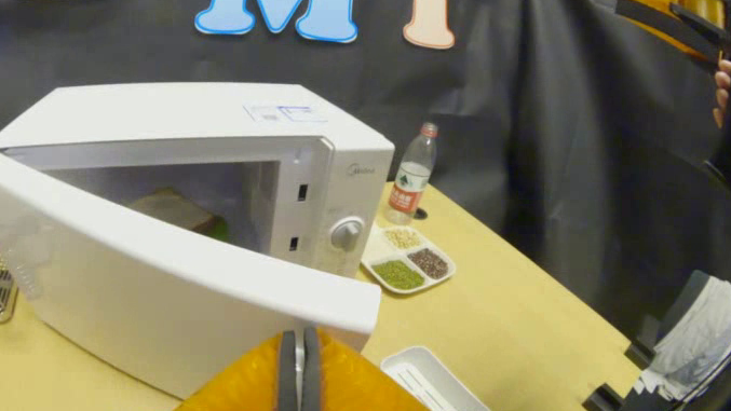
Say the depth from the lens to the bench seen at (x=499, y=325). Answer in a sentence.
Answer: From where the picture was taken, the bench seen at (x=499, y=325) is about 525mm away.
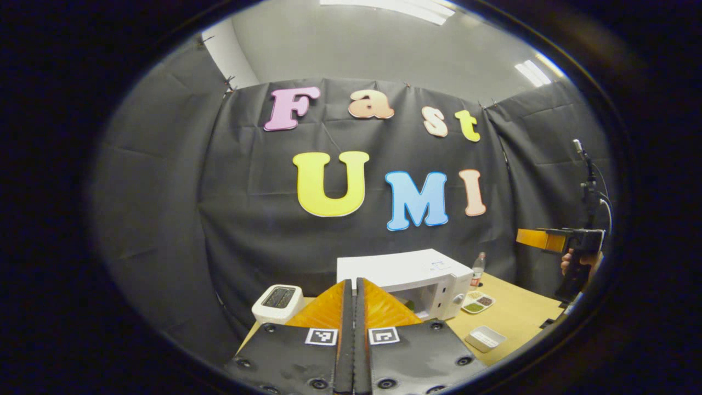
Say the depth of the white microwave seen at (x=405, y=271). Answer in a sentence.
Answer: From where the picture was taken, the white microwave seen at (x=405, y=271) is about 496mm away.
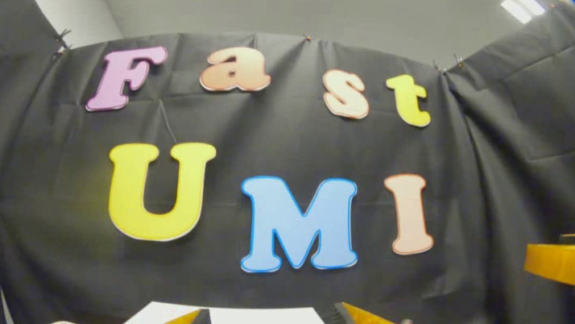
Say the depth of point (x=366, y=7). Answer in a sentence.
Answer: From where the picture was taken, point (x=366, y=7) is about 1842mm away.
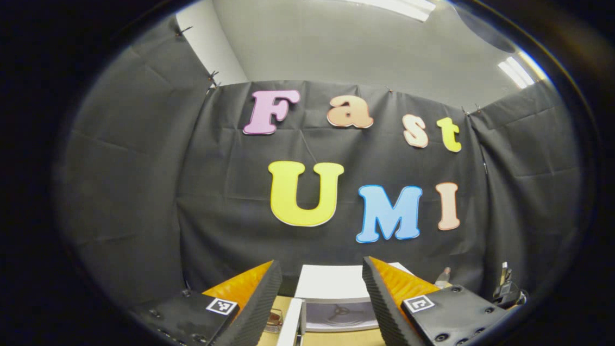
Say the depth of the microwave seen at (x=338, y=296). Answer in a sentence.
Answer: From where the picture was taken, the microwave seen at (x=338, y=296) is about 376mm away.
